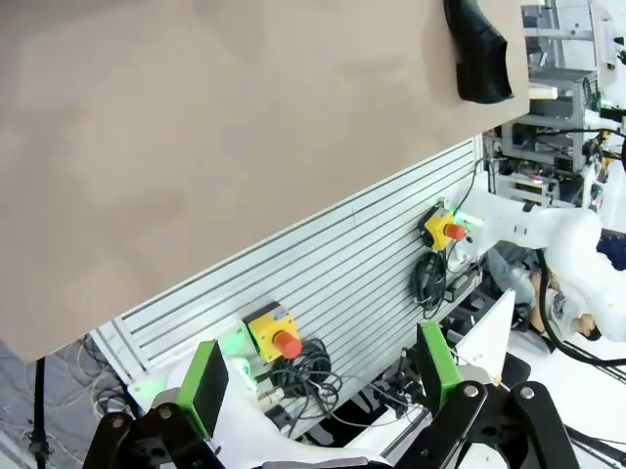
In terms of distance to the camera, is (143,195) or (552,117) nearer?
(143,195)

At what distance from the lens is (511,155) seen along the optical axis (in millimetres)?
2358

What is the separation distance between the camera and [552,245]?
0.70 m

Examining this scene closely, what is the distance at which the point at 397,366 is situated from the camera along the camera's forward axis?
1002mm

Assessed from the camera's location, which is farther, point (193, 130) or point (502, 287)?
point (502, 287)

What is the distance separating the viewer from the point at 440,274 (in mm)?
935

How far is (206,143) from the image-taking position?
35.9 centimetres

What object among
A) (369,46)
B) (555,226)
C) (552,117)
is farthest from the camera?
(552,117)

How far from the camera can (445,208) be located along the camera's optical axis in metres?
0.89

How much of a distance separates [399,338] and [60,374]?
4.269 ft

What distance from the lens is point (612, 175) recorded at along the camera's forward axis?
214.5cm

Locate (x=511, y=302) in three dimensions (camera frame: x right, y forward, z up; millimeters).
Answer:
(767, 1231, -242)

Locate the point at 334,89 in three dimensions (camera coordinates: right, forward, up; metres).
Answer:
(0.024, 0.435, 0.198)

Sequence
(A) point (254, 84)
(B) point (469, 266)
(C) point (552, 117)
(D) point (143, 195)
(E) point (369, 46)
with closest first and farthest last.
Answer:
1. (D) point (143, 195)
2. (A) point (254, 84)
3. (E) point (369, 46)
4. (B) point (469, 266)
5. (C) point (552, 117)

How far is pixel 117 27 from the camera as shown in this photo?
26.0 cm

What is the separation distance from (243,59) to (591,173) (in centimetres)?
257.6

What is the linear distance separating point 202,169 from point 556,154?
2.63 metres

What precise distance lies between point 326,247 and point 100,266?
0.45m

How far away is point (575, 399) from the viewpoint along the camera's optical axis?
2.04 metres

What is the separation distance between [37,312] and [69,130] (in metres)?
0.19

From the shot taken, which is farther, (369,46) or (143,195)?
(369,46)

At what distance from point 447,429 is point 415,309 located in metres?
0.93

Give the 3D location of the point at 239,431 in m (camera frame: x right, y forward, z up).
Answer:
(-0.107, 0.437, -0.266)
